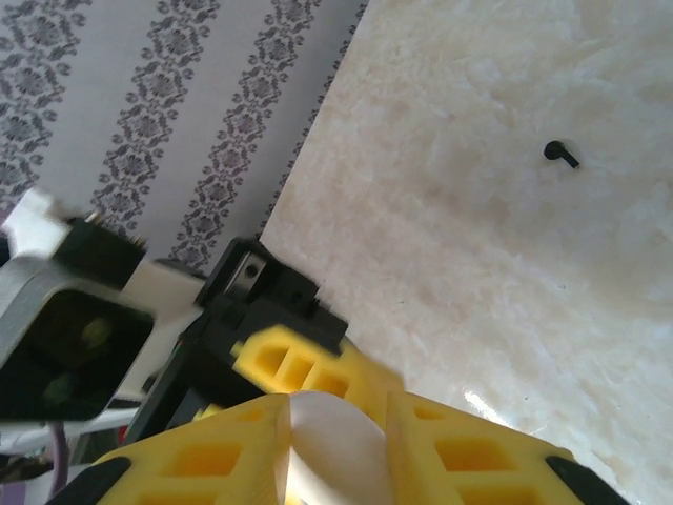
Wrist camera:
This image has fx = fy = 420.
How far is pixel <571, 161> from me, looking through this camera in centimetres?
~33.8 cm
What's the camera depth reading for pixel <396, 120> in centimetres?
~50.4 cm
What's the length of the vector from pixel <396, 120> to pixel <59, 367> in centimetres?
~46.1 cm
Which would the camera see as farther away: pixel <448, 343> or pixel <318, 376>?
pixel <448, 343>
By what amount is pixel <459, 164> deeper than pixel <59, 367> in centimetres?
~31.1 cm
How far off is pixel <326, 185> from whoever took this picture in centimetres?
~58.0 cm
Tell me how far it is between pixel <448, 343> and pixel <571, 161>. Report lengths in centimetres.
~19.2 cm
What's the straight distance from pixel <318, 376> over to pixel <326, 185> in centimetres?
~47.0 cm
